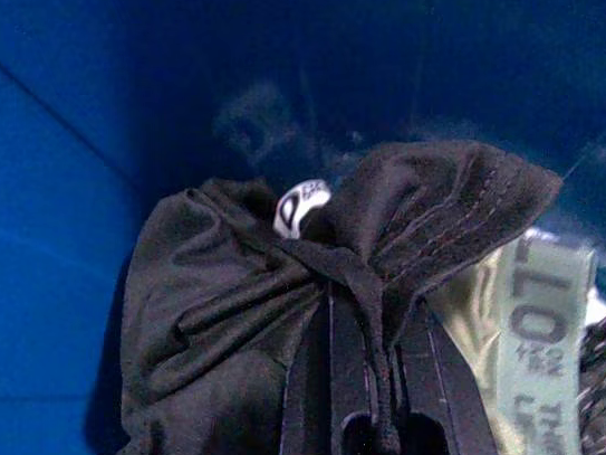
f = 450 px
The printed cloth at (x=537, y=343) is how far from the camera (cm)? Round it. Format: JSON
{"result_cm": 13}
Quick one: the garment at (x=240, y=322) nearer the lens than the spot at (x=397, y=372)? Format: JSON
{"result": false}
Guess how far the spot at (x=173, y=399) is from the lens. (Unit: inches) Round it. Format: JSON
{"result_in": 5}
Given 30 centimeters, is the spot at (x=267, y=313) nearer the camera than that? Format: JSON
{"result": true}
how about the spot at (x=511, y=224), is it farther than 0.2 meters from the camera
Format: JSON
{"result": false}
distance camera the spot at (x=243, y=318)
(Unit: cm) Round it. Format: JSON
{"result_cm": 12}
